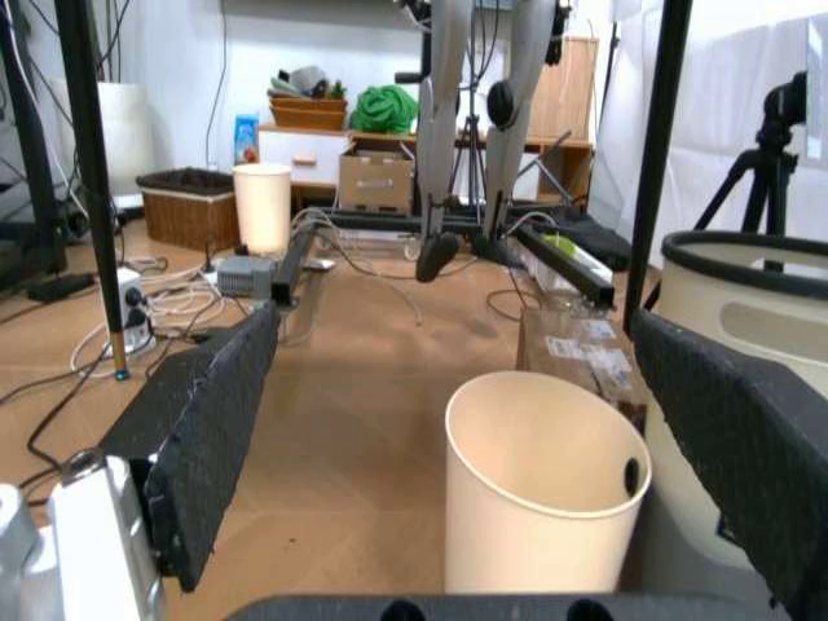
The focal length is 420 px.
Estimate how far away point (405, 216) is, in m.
1.927
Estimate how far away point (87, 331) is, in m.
1.194
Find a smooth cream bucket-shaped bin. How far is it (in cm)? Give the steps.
Pixel: (263, 184)
Edges: (237, 210), (289, 210)
Size in pixels = 289 - 237 = 52 px
Real size ≈ 21.2 cm
Distance from the camera = focal length × real size / size in pixels = 420 × 21.2 / 52 = 171.2 cm
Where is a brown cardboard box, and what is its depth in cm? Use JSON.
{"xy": [375, 177], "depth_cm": 205.2}
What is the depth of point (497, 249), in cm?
129.0
